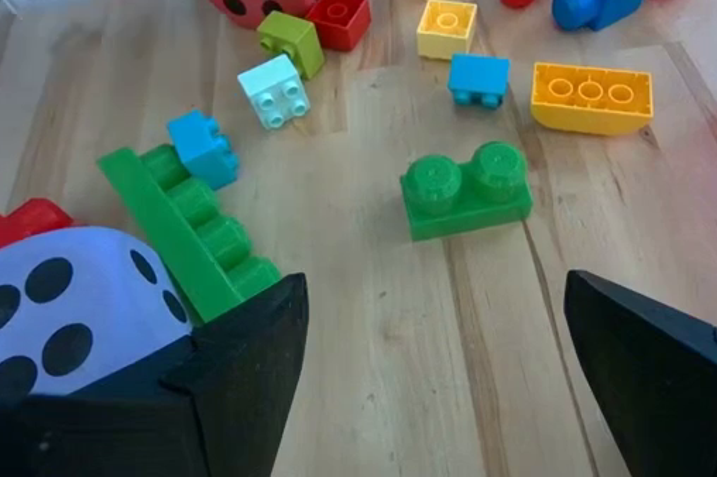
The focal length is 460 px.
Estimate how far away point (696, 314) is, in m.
0.215
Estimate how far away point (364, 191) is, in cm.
26.1
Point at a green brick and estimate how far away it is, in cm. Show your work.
Position in the image: (466, 192)
Endpoints: (404, 202), (527, 176)
Apparent span = √((527 − 404)² + (202 − 176)²) = 126 px
Real span ≈ 6.0 cm
Distance from the camera = focal length × real span ÷ apparent span = 460 × 6.0 ÷ 126 = 21.9 cm
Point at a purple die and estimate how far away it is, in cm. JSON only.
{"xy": [52, 315], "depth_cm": 15.5}
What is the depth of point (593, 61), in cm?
29.1
